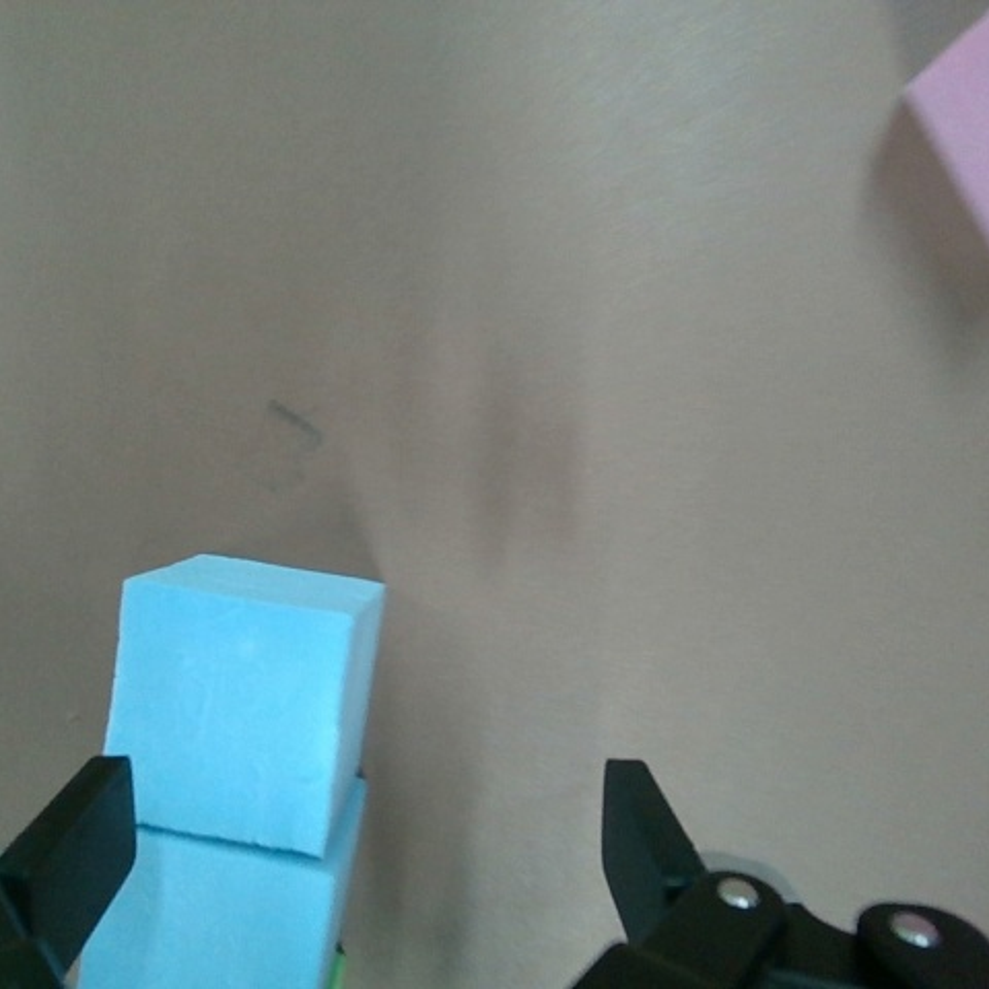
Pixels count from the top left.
[request] If the light blue block @ 244,660 is the target, which direction of camera turn would correct the aim, right or left?
Options: right | left
[reply] left
[request] Which direction, right or left, would you tug the light blue block @ 244,660 to get it farther from the middle of the image?
Options: left | right
[reply] left
